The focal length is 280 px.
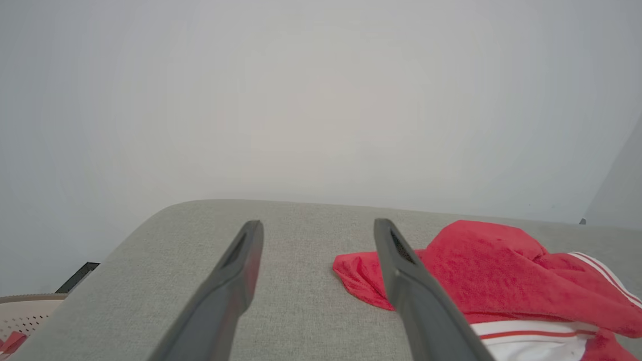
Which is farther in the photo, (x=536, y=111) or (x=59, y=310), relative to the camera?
(x=536, y=111)

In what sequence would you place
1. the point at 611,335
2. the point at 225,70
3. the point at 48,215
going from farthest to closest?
the point at 48,215, the point at 225,70, the point at 611,335

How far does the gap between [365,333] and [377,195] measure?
0.422 metres

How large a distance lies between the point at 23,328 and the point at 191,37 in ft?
2.261

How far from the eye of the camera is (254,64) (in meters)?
0.520

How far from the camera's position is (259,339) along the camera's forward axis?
0.259 meters

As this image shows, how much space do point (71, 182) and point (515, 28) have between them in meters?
0.984

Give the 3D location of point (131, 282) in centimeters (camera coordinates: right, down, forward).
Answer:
(-22.4, 12.0, 32.7)

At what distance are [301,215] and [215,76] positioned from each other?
31.4 cm

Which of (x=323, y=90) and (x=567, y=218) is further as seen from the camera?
(x=567, y=218)

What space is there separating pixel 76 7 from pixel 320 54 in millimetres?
432

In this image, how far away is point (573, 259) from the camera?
249 mm

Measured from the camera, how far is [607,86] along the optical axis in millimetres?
565

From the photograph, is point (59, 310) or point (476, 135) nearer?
point (59, 310)

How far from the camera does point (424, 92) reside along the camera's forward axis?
55.7cm

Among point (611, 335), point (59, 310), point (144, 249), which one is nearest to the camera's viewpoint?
point (611, 335)

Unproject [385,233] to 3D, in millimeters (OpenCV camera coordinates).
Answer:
(20, 17, 89)

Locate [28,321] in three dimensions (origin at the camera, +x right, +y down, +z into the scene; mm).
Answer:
(-612, 296, 554)

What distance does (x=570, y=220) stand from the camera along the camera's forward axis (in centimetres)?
71.0

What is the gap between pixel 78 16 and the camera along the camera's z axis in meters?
0.473

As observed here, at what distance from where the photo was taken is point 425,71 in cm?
53.9

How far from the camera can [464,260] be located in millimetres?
248

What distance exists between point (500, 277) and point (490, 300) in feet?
0.070
